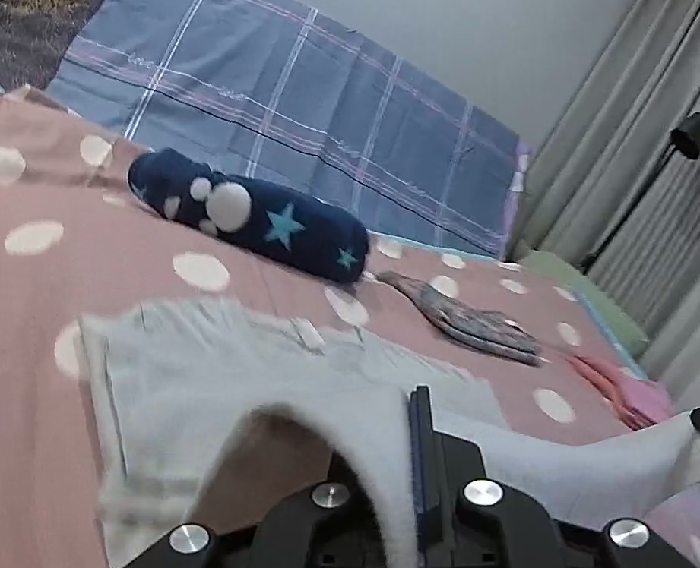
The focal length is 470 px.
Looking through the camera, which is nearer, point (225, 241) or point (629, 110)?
point (225, 241)

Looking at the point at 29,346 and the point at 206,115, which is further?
the point at 206,115

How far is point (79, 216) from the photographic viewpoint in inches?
18.71

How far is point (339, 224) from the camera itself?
625 mm

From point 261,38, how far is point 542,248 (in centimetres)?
130.5

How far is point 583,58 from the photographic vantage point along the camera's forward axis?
5.397 feet

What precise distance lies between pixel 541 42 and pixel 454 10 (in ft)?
1.416

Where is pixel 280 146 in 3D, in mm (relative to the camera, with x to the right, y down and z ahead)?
(-179, -342, 1133)

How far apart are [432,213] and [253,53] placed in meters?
0.710

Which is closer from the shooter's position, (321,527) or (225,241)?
(321,527)

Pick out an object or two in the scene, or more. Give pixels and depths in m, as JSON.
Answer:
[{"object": "grey garment", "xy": [277, 374], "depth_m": 0.414}]

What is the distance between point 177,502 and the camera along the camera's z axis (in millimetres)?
249

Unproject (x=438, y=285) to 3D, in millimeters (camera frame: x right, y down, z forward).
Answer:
(204, 3, 1060)

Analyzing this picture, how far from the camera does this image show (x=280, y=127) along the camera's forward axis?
44.55 inches

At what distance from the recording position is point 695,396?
1141 mm

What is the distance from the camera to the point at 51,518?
203 millimetres

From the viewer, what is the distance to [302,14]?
1.139 metres

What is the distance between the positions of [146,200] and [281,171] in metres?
0.570
